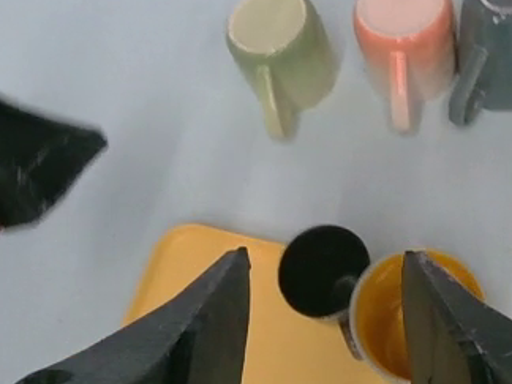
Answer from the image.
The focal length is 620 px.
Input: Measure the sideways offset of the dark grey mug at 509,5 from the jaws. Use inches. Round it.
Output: 5 in right.
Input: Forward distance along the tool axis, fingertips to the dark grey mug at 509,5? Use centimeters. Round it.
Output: Close to 31 cm.
